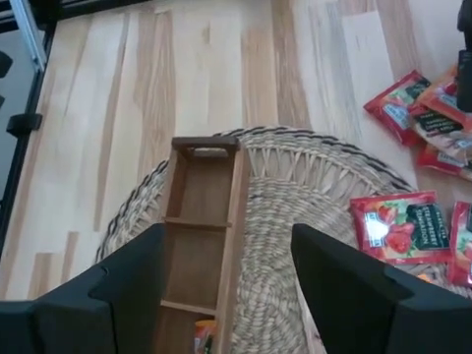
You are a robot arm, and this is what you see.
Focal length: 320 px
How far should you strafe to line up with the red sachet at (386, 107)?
19.6 centimeters to the right

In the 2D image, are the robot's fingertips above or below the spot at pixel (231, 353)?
Above

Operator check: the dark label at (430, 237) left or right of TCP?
Right

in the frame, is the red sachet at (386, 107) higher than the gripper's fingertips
Yes

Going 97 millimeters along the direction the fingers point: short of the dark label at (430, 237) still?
Yes

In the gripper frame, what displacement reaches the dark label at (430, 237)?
20.3 centimeters to the right; 9.8 centimeters down; 15.9 centimeters forward

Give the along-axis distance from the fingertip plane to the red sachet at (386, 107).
About 25.9 centimeters

